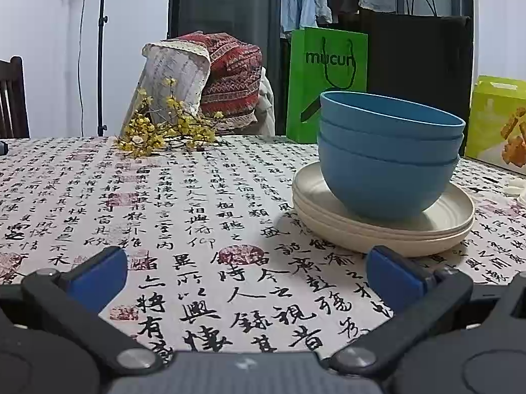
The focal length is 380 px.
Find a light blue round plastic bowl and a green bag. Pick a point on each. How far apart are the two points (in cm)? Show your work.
Light blue round plastic bowl: at (358, 111), depth ≈ 30.6 cm
Green bag: at (328, 59), depth ≈ 84.7 cm
Gap across the image ≈ 21.1 cm
Depth gap = 84.7 − 30.6 = 54.1 cm
Straight-line distance = √(gap across the image² + depth gap²) = √(21.1² + 54.1²) = 58.1 cm
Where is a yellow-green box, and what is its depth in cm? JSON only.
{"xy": [507, 113], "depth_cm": 67.3}
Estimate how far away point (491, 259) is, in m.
0.306
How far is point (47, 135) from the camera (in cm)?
164.5
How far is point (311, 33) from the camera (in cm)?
83.1
